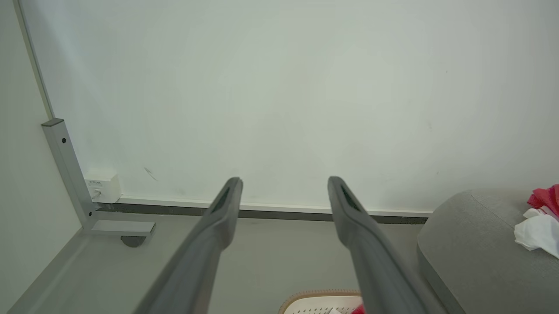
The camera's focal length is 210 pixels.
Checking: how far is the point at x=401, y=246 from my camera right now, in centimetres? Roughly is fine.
77

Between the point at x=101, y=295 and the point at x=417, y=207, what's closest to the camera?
point at x=101, y=295

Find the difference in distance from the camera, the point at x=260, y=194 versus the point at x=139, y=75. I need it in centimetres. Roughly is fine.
22

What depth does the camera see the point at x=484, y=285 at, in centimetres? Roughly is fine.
44

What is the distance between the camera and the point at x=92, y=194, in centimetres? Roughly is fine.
65

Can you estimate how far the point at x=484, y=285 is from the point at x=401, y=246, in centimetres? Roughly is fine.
33

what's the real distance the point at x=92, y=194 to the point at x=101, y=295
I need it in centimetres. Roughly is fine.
31

